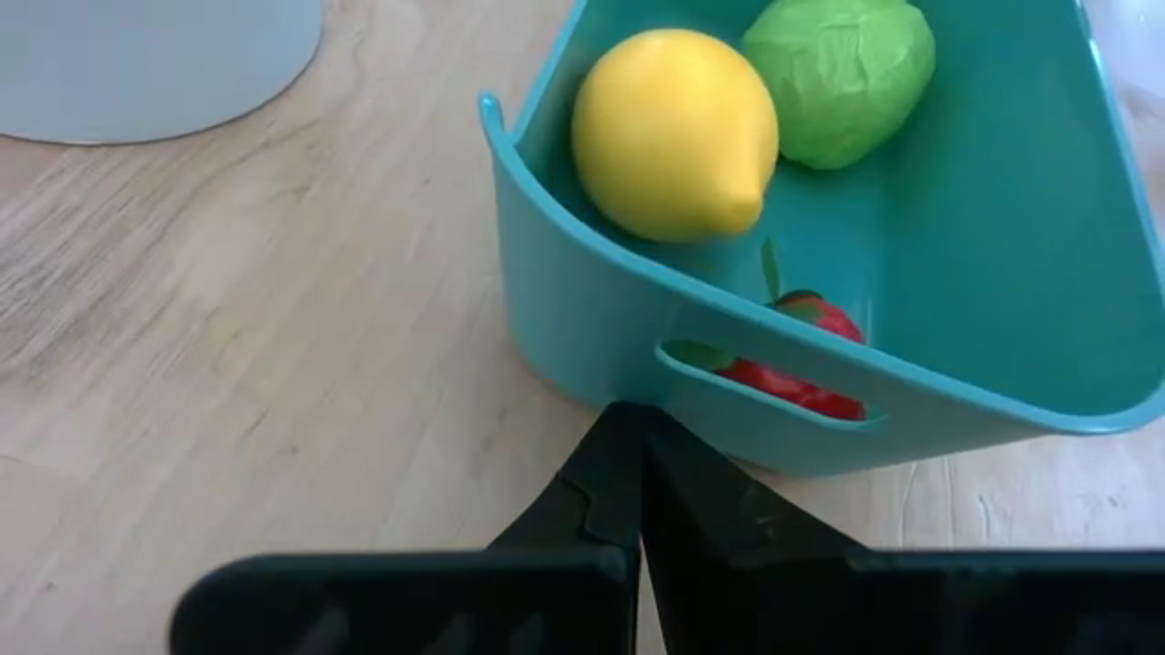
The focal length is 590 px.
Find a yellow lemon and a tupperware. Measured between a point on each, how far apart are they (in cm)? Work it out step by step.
Yellow lemon: pixel (674, 126), depth ≈ 11.0 cm
Tupperware: pixel (972, 239), depth ≈ 12.9 cm
Gap across the image ≈ 7.1 cm
Depth gap = 12.9 - 11.0 = 1.9 cm
Total distance = √(gap across the image² + depth gap²) = √(7.1² + 1.9²) = 7.3 cm
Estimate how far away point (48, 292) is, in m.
0.110
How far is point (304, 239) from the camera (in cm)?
12.8
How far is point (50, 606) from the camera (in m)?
0.088
